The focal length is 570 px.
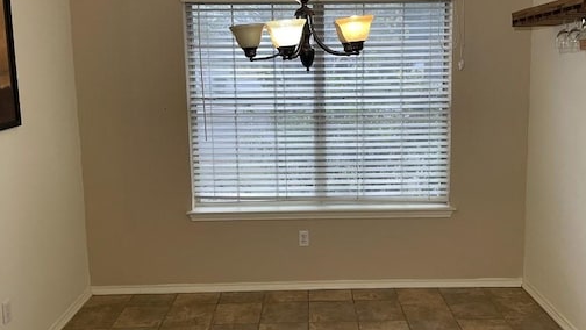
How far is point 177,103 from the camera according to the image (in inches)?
155

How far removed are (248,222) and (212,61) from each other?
115 cm

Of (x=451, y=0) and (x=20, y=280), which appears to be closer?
(x=20, y=280)

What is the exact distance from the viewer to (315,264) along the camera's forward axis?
13.6ft

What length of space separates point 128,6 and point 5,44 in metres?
1.02

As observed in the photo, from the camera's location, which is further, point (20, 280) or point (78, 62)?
point (78, 62)

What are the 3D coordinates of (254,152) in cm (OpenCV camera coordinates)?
(-27, -9, 403)

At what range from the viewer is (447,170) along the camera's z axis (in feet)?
13.2

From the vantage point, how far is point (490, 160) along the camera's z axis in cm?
396

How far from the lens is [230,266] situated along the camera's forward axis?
13.6 feet

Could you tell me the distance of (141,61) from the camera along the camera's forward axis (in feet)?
12.8

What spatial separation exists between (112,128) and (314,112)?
54.8 inches

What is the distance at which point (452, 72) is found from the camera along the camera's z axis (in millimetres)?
3873

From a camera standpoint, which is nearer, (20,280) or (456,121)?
(20,280)

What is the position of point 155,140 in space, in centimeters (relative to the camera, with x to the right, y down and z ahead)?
(-95, -17, 399)

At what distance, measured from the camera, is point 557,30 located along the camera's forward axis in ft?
11.3

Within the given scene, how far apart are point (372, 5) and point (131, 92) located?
1.74 meters

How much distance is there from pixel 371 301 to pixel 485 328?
776 millimetres

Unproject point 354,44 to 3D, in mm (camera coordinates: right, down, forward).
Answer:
(255, -503, 2380)

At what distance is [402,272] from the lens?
414cm

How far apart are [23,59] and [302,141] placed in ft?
5.89
